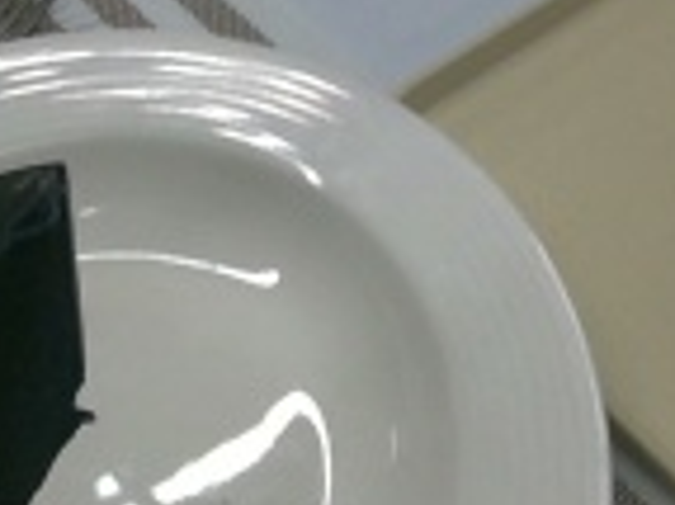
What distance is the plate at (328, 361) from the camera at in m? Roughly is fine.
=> ~0.25m
